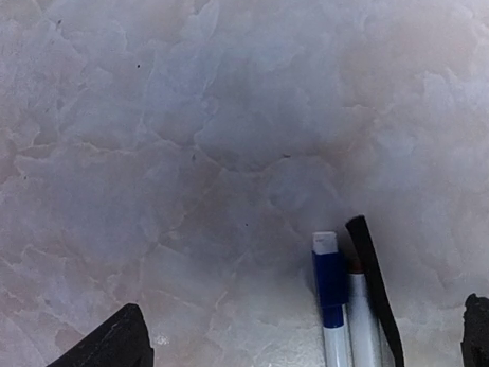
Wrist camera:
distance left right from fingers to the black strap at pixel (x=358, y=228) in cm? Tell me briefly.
Should be 2.4 cm right.
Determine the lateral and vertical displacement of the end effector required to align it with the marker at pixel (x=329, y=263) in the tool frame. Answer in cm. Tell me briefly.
It's 1.0 cm right and 2.2 cm down.
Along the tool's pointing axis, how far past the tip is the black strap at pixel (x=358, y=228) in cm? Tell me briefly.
6.5 cm ahead.
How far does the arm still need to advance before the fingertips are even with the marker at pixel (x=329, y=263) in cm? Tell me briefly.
It's 4.8 cm.
